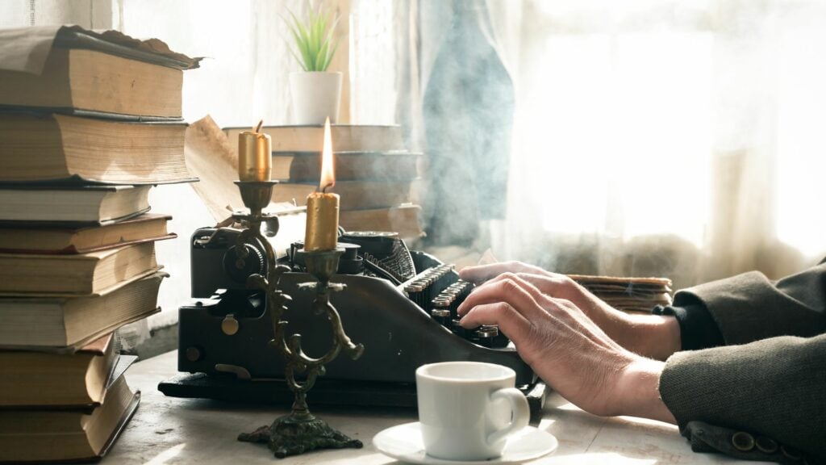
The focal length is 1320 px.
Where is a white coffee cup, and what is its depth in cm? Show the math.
Position in the image: (469, 408)
Edges: (418, 403), (529, 416)
Span in the image = √((529 − 418)² + (416 − 403)²) = 112 px
Actual span ≈ 7.9 cm
Depth = focal length × actual span / span in the image = 1320 × 7.9 / 112 = 93.1 cm
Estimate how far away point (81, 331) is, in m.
1.00
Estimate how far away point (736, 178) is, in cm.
224.7
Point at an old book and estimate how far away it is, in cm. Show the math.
Position in the image: (338, 136)
Edges: (227, 136), (404, 140)
Span in the image = √((404 − 227)² + (140 − 136)²) = 177 px
Actual span ≈ 22.0 cm
Depth = focal length × actual span / span in the image = 1320 × 22.0 / 177 = 164.1 cm
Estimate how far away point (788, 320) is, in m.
1.29
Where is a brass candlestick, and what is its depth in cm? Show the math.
Position in the image: (298, 362)
Edges: (273, 181), (312, 450)
Span in the image = √((312 − 273)² + (450 − 181)²) = 272 px
Actual span ≈ 20.2 cm
Depth = focal length × actual span / span in the image = 1320 × 20.2 / 272 = 98.0 cm
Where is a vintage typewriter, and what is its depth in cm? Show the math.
Position in the image: (368, 310)
Edges: (179, 320), (513, 346)
Span in the image = √((513 − 179)² + (346 − 320)²) = 335 px
Actual span ≈ 28.6 cm
Depth = focal length × actual span / span in the image = 1320 × 28.6 / 335 = 112.7 cm
